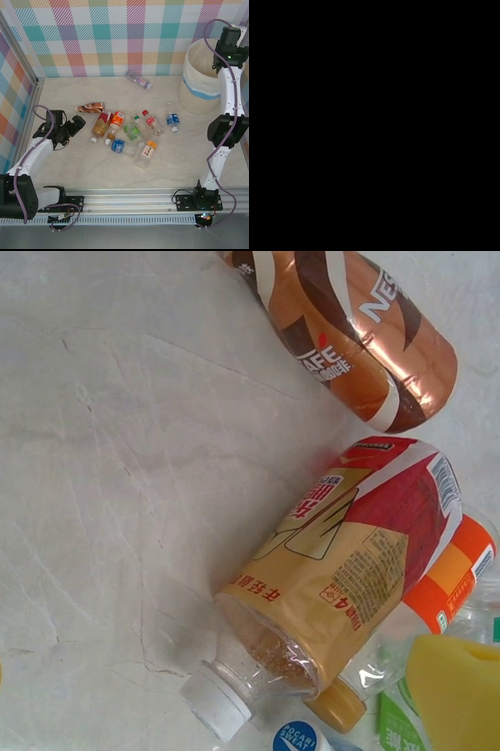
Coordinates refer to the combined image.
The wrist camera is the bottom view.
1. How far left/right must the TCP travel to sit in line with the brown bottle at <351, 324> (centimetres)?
7.2 to the right
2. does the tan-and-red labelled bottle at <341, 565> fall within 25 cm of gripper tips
Yes.
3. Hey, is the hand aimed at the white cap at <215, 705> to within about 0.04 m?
No.
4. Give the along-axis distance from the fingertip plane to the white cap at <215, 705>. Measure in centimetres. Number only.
4.6
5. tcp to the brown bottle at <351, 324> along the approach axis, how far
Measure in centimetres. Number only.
14.2
